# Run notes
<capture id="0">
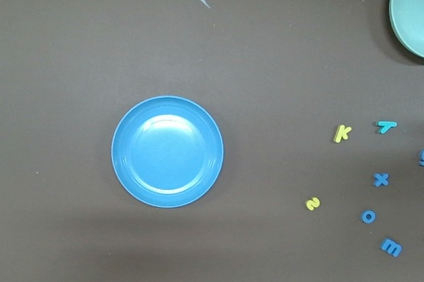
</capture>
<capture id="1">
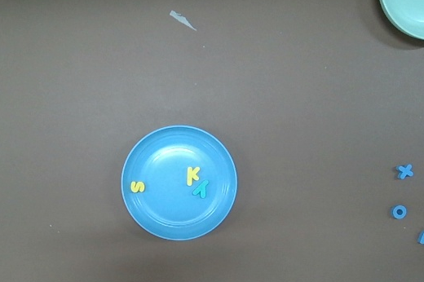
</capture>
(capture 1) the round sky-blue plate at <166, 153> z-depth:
21.7 inches
